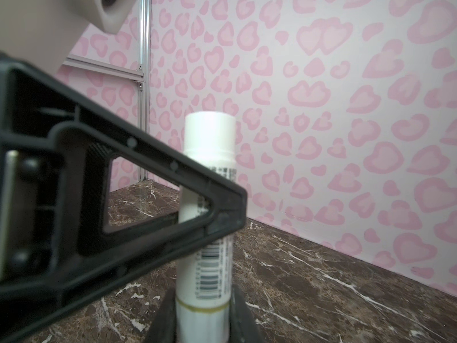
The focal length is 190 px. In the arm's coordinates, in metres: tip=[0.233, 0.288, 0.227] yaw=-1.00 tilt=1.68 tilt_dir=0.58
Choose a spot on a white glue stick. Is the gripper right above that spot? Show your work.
White glue stick: at (203, 282)
Spot straight below the gripper: (198, 284)
Gap right in the picture: about 0.000 m
Gap up in the picture: about -0.014 m
Picture right, in the arm's axes = (cos(yaw), sin(yaw)) = (cos(-1.00), sin(-1.00)) = (0.540, -0.841)
Picture up, in the arm's axes = (-sin(yaw), cos(yaw)) = (0.841, 0.540)
Move = gap right * picture right + gap up * picture up = 0.000 * (0.540, -0.841) + (-0.014) * (0.841, 0.540) = (-0.012, -0.008) m
Goal = tip + move = (0.233, 0.288) + (-0.012, -0.008) = (0.221, 0.280) m
Distance to move = sqrt((-0.012)^2 + (-0.008)^2) = 0.014 m
Lined up (within 0.02 m)? 0.014 < 0.02, so yes
